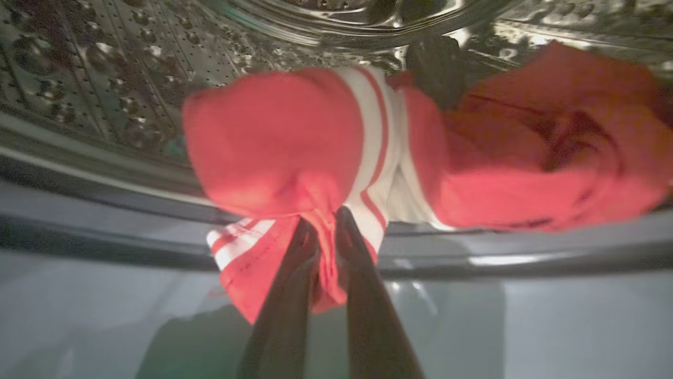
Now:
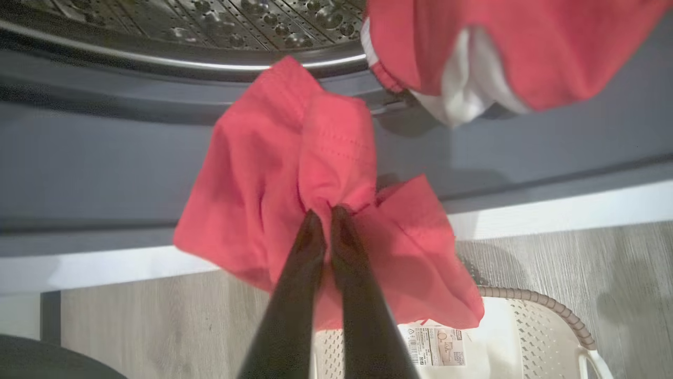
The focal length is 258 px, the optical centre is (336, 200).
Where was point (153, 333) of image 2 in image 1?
out of view
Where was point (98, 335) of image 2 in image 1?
out of view
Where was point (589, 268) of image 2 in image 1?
out of view
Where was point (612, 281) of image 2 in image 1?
out of view
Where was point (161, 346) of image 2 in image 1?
out of view
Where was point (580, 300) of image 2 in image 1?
out of view
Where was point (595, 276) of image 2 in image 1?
out of view
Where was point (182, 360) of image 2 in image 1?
out of view
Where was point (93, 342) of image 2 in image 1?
out of view
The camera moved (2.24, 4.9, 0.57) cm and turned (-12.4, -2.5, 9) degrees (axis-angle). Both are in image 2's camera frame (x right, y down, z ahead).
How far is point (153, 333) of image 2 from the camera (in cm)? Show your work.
Same point in image 1: out of view, so can't triangulate
Depth by eye ≈ 50.5 cm
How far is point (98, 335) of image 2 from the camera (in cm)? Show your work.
Same point in image 1: out of view, so can't triangulate
Depth by eye ≈ 52.5 cm
